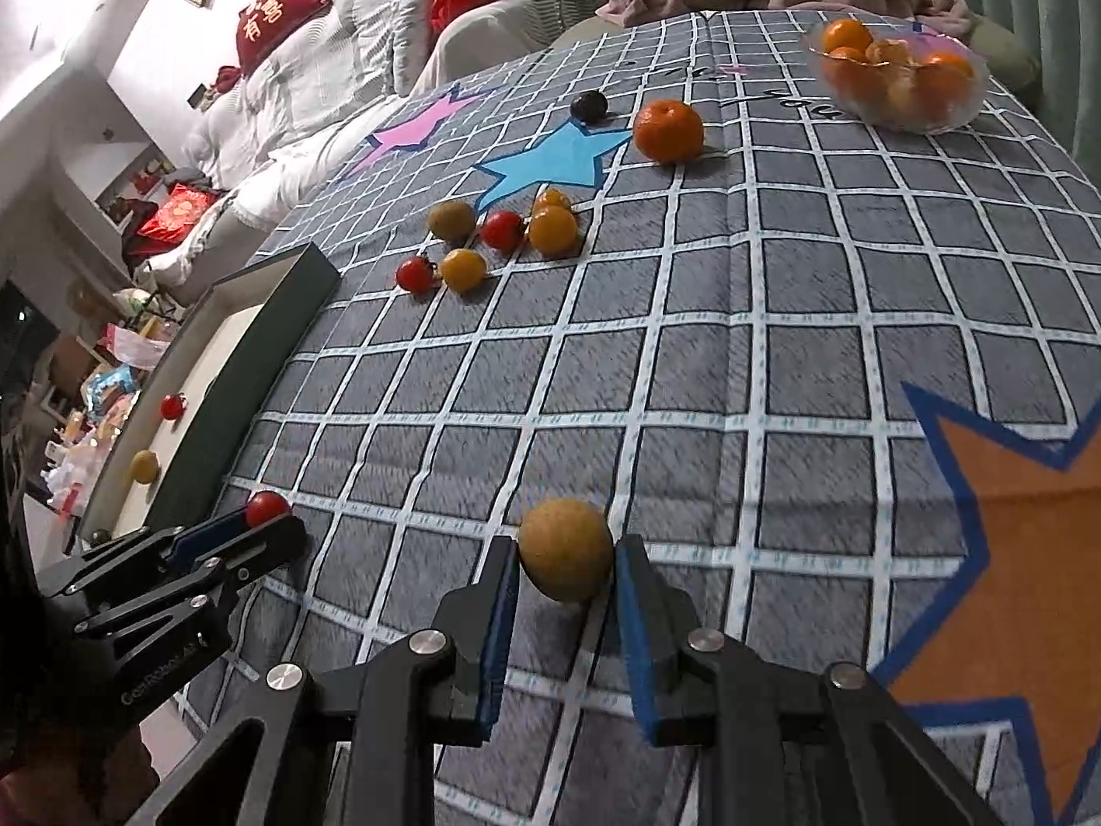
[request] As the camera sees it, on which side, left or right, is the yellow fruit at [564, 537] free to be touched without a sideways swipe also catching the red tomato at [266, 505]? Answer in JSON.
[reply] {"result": "right"}
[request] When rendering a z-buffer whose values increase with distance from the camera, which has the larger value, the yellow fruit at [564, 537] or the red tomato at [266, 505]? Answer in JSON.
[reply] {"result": "the red tomato"}
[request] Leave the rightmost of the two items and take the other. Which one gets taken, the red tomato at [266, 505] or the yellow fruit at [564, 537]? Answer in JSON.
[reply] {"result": "the red tomato"}
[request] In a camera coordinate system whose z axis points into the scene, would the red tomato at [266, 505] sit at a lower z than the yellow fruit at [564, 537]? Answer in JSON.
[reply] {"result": "no"}
